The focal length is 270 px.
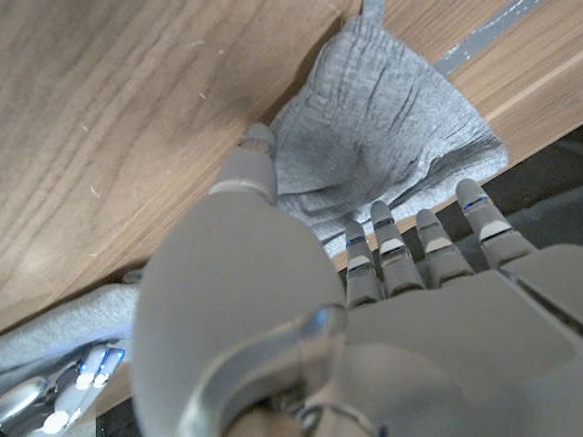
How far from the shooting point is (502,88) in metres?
0.202

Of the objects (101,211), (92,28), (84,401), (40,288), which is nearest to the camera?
(92,28)

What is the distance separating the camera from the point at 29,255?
0.193m

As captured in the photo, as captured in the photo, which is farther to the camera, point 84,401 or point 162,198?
point 84,401

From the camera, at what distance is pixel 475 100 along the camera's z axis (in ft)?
0.670

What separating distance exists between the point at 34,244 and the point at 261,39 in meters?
0.177

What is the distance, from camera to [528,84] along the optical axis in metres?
0.209

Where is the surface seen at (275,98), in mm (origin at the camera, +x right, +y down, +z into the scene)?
(-7, -57, 146)

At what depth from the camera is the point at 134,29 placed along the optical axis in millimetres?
112

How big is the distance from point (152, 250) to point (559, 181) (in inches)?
18.86

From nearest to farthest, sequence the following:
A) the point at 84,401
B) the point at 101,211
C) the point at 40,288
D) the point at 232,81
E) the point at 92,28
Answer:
1. the point at 92,28
2. the point at 232,81
3. the point at 101,211
4. the point at 40,288
5. the point at 84,401

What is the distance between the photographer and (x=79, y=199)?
16.9cm

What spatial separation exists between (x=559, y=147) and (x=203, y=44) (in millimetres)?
451

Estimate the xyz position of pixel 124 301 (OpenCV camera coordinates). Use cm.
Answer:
(-13.3, 6.3, 23.8)

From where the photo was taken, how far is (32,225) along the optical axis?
0.570 feet

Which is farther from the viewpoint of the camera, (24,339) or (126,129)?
(24,339)

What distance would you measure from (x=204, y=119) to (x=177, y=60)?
0.030 metres

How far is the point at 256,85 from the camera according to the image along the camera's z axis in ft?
0.469

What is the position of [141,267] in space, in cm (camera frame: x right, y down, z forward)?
(-12.3, 3.9, 24.5)

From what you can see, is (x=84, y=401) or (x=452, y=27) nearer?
(x=452, y=27)

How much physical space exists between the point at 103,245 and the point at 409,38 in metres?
0.230

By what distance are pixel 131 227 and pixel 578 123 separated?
51.0 cm

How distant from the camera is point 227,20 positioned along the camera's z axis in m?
0.117
